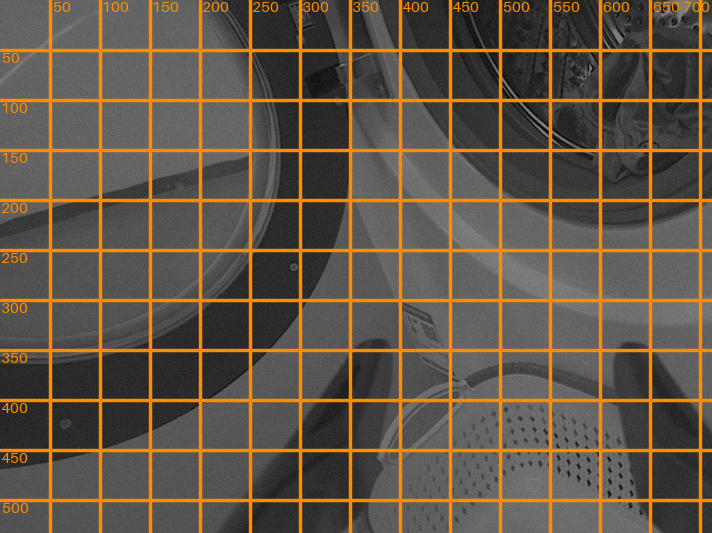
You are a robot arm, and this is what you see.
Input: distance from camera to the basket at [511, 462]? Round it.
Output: 57 centimetres
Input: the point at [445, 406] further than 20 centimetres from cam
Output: yes
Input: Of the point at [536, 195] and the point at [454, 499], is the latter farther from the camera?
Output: yes
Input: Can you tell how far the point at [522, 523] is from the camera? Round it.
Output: 54 centimetres
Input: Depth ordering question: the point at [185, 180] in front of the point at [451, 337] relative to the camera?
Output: yes
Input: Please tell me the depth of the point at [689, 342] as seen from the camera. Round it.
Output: 36 centimetres
